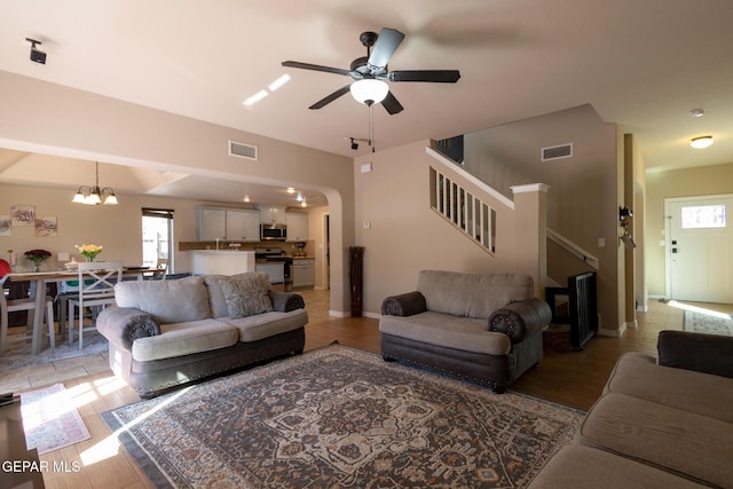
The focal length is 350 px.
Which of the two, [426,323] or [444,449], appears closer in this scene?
[444,449]

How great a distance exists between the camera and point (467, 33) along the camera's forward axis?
2.51 metres

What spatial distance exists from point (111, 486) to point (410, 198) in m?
4.48

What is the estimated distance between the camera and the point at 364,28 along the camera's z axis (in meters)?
2.44

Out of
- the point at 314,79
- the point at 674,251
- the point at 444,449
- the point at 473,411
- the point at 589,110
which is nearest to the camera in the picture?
the point at 444,449

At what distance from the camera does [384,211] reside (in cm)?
565

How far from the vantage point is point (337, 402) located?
8.75 feet

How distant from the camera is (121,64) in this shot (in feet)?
9.45

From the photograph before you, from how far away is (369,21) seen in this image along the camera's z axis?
236cm

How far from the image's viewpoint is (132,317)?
289 cm

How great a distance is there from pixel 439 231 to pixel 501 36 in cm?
279

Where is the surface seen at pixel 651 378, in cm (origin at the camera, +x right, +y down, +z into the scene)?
(150, 70, 183)

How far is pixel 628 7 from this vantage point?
2.23 m

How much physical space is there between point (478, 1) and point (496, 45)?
549 mm

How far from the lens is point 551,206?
5.34m

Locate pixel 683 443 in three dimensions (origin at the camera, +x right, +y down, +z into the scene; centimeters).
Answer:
(113, 71, 124)

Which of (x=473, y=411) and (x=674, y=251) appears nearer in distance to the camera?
(x=473, y=411)

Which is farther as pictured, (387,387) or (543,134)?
(543,134)

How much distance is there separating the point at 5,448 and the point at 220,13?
252 centimetres

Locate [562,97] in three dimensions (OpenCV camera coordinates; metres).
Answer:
(2.02, -1.51, 3.58)

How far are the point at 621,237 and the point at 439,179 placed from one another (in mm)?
2564

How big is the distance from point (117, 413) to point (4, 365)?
222 cm

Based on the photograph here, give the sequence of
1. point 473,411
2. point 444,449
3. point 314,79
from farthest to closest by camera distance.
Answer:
point 314,79 → point 473,411 → point 444,449
